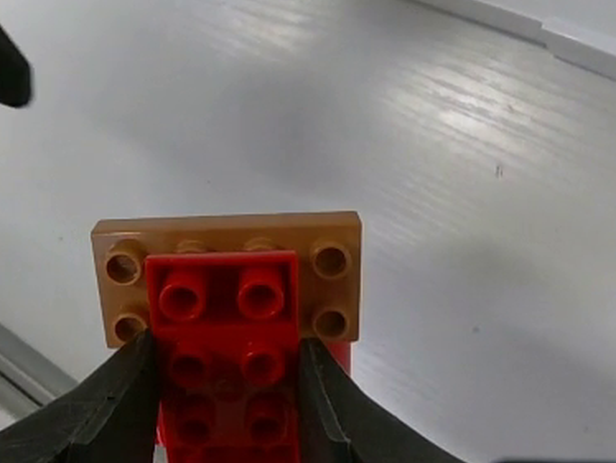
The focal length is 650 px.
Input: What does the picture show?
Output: A black gripper is holding red and brown toy building bricks over a smooth grey surface.
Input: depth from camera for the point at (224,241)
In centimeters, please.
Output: around 14.8 cm
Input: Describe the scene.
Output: A black gripper at the bottom of the view holds red toy building bricks, with a brown studded brick lying crosswise beneath them. Behind them is a shiny, light grey surface with a few small marks. A pale raised edge runs across the top right corner, and a dark object pokes in at the upper left.
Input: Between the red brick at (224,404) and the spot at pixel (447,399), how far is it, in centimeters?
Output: around 14.9 cm
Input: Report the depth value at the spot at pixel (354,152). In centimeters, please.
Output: around 27.6 cm
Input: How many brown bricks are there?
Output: Just one.
